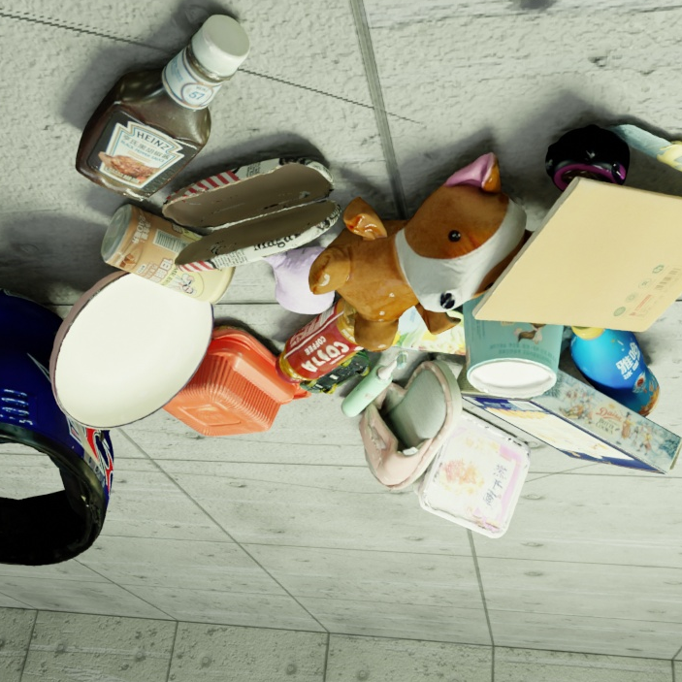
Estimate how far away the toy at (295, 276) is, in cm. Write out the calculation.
Opposite edges: (297, 248), (312, 315)
Actual size ≈ 6.7 cm
Size in pixels = √((312 − 297)² + (315 − 248)²) = 69 px
Focal length ≈ 890 px
Depth = focal length × actual size / size in pixels = 890 × 6.7 / 69 = 86.4 cm
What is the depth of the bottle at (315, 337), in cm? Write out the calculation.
Opposite edges: (280, 369), (353, 315)
Actual size ≈ 9.8 cm
Size in pixels = √((353 − 280)² + (369 − 315)²) = 91 px
Depth = focal length × actual size / size in pixels = 890 × 9.8 / 91 = 95.8 cm
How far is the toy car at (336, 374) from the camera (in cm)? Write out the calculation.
Opposite edges: (309, 392), (370, 356)
Actual size ≈ 8.3 cm
Size in pixels = √((370 − 309)² + (392 − 356)²) = 71 px
Depth = focal length × actual size / size in pixels = 890 × 8.3 / 71 = 104.0 cm
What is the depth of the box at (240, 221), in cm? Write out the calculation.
Opposite edges: (175, 261), (341, 212)
Actual size ≈ 14.8 cm
Size in pixels = √((341 − 175)² + (261 − 212)²) = 173 px
Depth = focal length × actual size / size in pixels = 890 × 14.8 / 173 = 76.1 cm
